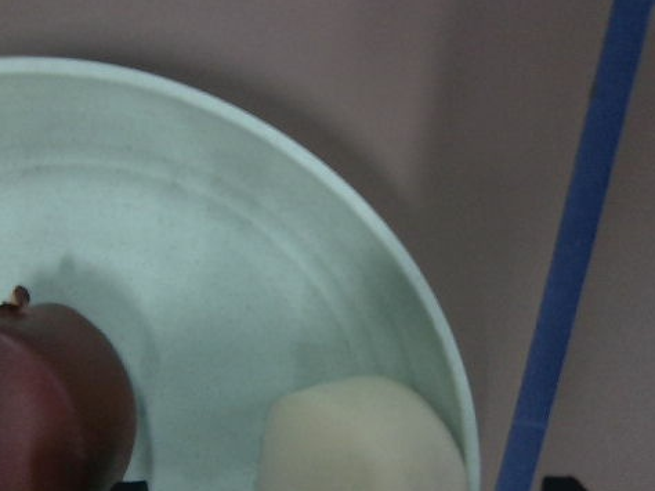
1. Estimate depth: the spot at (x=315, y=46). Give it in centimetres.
~15.9 centimetres
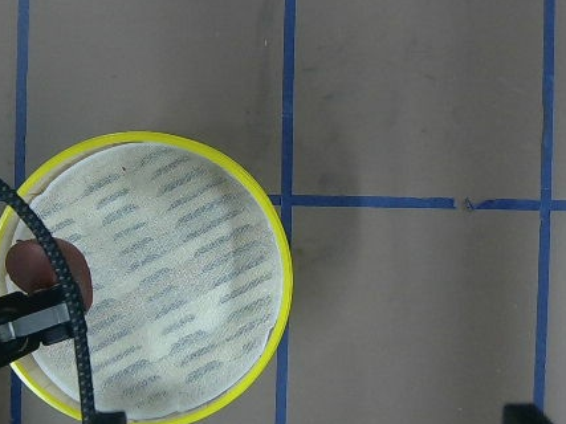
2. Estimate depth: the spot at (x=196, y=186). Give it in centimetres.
~47.1 centimetres
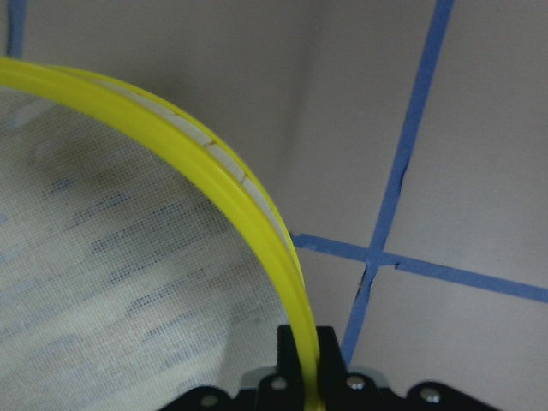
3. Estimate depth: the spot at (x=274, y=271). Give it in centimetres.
~12.1 centimetres
